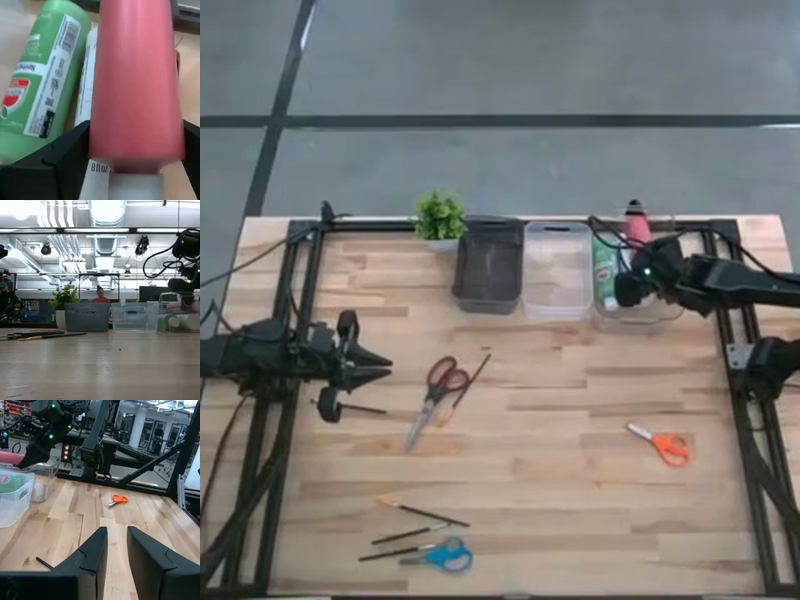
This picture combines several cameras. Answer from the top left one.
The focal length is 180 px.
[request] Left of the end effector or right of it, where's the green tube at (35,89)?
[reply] Left
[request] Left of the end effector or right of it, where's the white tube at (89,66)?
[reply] Left
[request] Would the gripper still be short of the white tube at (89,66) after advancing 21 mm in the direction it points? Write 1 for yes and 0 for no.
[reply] 1
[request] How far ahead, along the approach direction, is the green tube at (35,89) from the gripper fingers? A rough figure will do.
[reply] 3 cm
